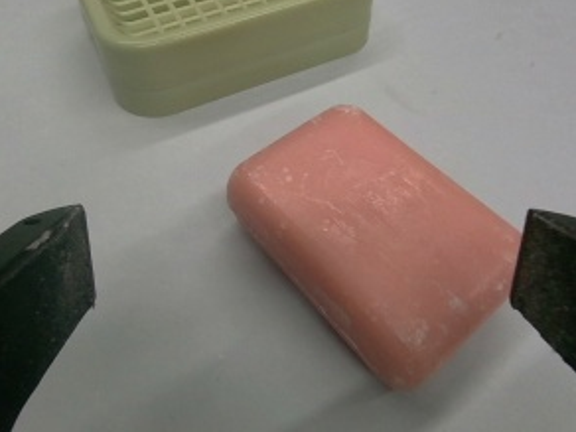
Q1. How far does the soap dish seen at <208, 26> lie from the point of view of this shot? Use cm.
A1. Estimated at 15.8 centimeters.

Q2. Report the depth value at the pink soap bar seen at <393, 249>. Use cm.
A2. I'd estimate 11.4 centimeters.

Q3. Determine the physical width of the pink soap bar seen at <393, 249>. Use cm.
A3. 7.4 centimeters, roughly.

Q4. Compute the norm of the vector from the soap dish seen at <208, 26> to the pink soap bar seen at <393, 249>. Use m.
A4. About 0.104 meters apart.

